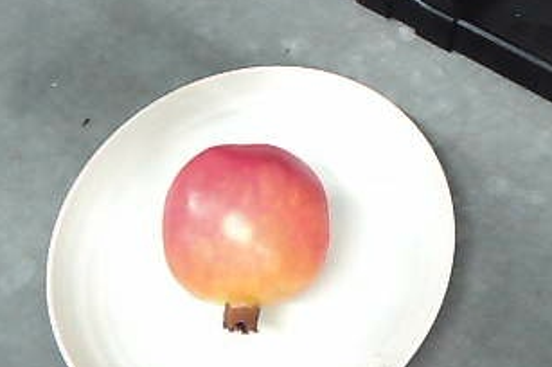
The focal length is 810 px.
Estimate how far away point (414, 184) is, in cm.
40.6
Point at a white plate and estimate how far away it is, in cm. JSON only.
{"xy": [144, 346], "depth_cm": 40.0}
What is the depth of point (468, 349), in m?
0.38
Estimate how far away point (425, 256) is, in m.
0.39
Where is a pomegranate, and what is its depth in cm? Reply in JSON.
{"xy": [243, 214], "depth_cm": 36.1}
